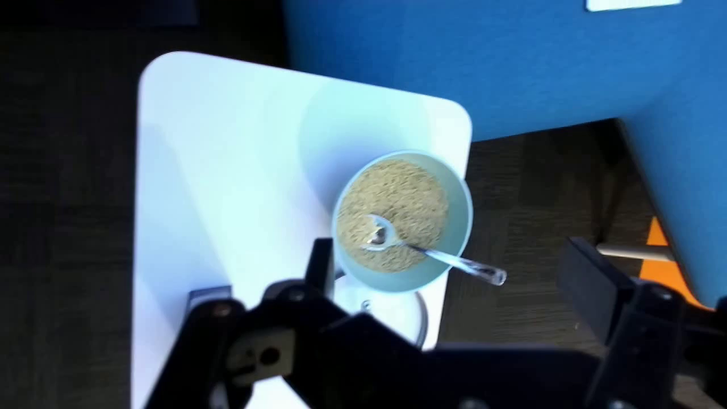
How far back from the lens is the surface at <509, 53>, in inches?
27.1 in.
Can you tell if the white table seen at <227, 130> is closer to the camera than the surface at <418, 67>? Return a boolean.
True
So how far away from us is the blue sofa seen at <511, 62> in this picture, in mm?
692 mm.
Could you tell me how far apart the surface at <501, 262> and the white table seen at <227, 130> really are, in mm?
1129 mm.
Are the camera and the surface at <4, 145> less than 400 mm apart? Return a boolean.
False
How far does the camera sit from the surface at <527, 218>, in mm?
1353 mm.
